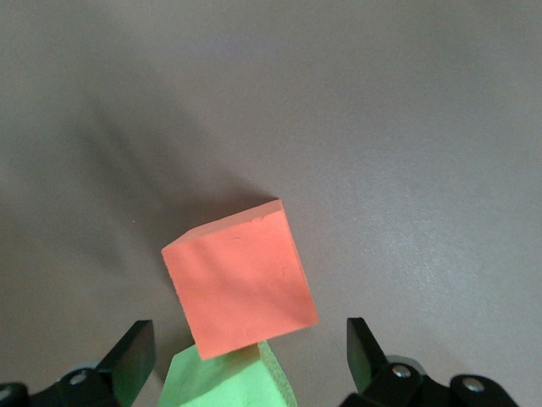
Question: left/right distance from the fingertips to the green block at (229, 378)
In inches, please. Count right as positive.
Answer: -0.4

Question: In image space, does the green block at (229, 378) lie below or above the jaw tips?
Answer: below

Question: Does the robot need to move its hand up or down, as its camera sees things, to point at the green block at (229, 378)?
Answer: down

